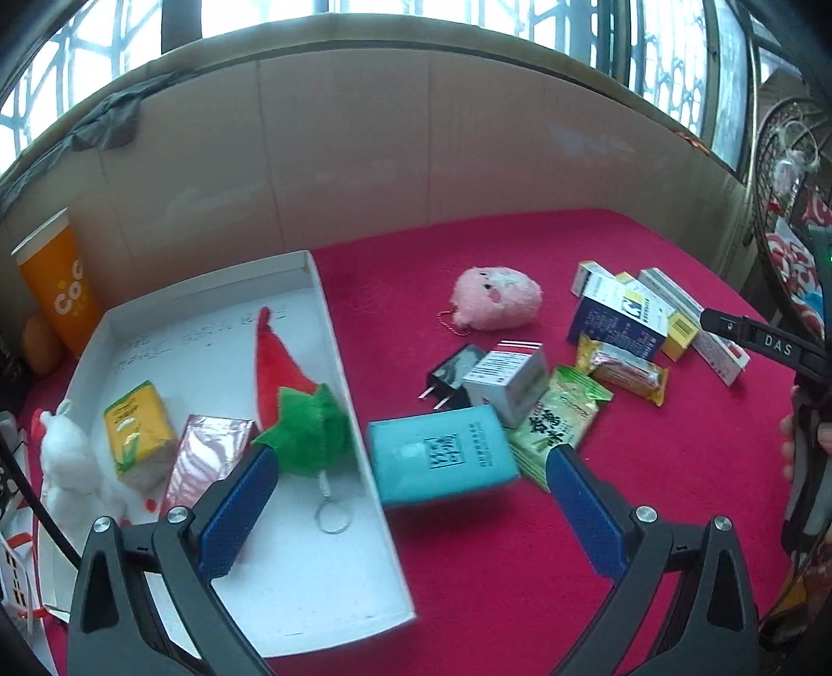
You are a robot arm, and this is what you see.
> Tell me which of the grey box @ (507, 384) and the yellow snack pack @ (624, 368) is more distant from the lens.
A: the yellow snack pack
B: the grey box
A
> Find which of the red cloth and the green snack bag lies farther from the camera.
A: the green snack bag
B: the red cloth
A
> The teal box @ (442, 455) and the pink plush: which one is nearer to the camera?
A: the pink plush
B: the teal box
B
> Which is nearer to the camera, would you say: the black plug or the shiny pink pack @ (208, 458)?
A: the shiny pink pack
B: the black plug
A
